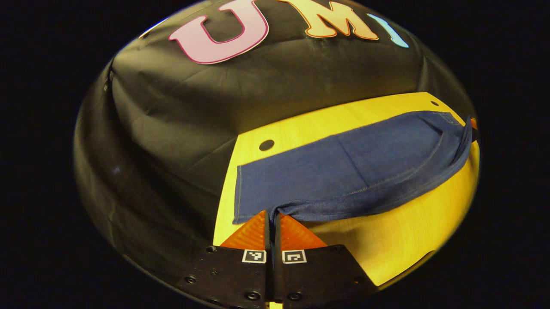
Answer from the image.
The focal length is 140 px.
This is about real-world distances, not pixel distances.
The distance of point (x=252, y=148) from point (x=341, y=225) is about 15.3 inches.
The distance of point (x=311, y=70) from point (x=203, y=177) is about 27.3 inches.
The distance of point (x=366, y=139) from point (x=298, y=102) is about 10.8 inches.
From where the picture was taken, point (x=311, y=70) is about 13.6 inches away.
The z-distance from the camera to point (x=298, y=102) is 17.8 inches.
